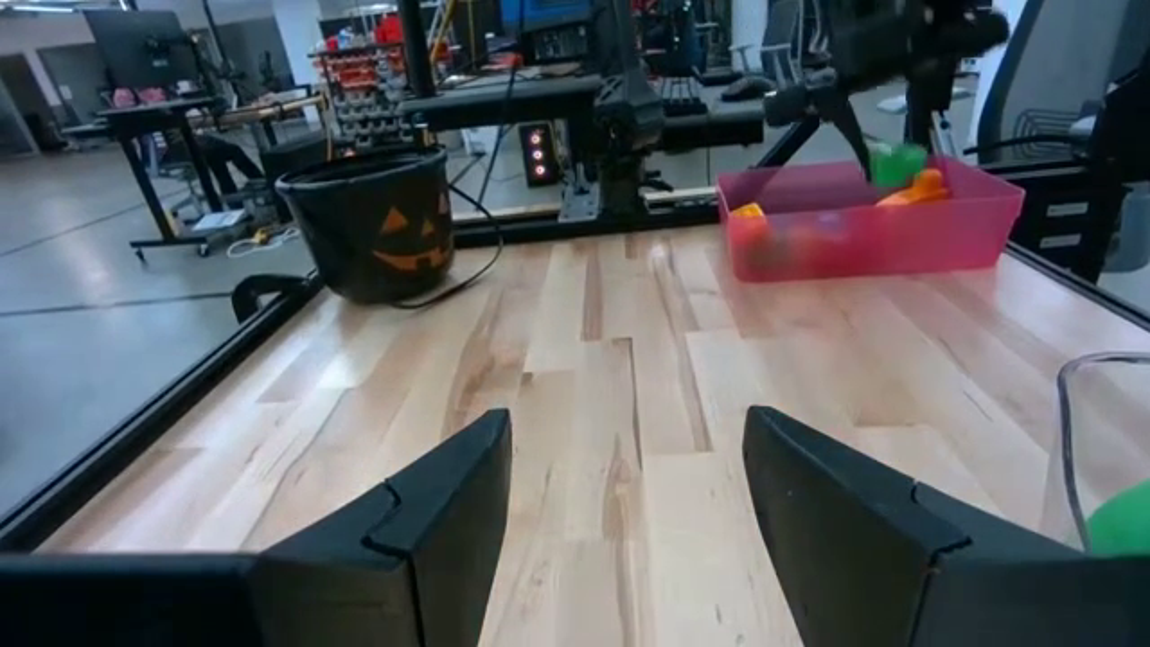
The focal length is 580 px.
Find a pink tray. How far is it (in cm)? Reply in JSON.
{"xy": [836, 236], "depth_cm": 52.3}
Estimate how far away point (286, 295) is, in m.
0.63
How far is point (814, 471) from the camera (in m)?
0.08
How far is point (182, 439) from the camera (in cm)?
42.6
